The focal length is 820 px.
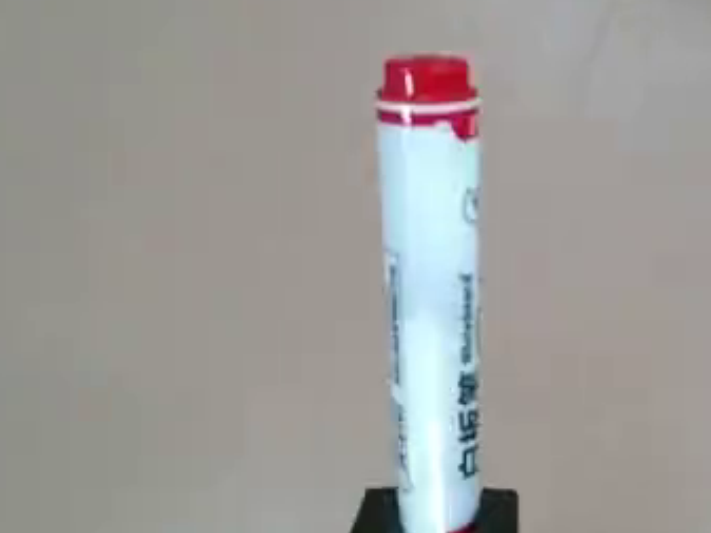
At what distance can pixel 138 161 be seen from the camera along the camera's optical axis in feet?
1.400

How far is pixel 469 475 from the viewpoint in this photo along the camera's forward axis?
0.131m

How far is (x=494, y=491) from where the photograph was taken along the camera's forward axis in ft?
0.493

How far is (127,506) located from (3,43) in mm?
355

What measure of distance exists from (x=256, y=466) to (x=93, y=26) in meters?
0.316

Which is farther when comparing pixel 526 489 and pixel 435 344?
pixel 526 489

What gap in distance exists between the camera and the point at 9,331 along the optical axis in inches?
20.22

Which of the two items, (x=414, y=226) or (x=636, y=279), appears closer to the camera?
(x=414, y=226)

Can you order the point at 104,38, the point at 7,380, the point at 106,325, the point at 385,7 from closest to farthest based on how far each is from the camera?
the point at 385,7 → the point at 104,38 → the point at 106,325 → the point at 7,380

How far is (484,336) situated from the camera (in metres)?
0.479

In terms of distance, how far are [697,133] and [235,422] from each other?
33.9 centimetres

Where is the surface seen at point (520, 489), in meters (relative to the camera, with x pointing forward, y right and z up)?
(0.571, 0.117, -0.159)

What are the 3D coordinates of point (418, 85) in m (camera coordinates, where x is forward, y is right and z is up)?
(0.108, 0.009, 0.024)

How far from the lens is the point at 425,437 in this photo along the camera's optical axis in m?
0.127

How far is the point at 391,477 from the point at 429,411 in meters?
0.466

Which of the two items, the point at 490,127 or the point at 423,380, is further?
the point at 490,127

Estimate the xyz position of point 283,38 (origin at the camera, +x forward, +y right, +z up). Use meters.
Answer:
(0.376, -0.031, 0.102)

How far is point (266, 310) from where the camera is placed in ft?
1.584

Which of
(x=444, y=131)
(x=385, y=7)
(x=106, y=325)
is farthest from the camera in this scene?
(x=106, y=325)

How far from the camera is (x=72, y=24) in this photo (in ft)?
1.258

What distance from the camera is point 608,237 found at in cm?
42.4

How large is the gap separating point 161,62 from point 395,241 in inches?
11.87

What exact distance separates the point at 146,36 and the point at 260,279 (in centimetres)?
14.4
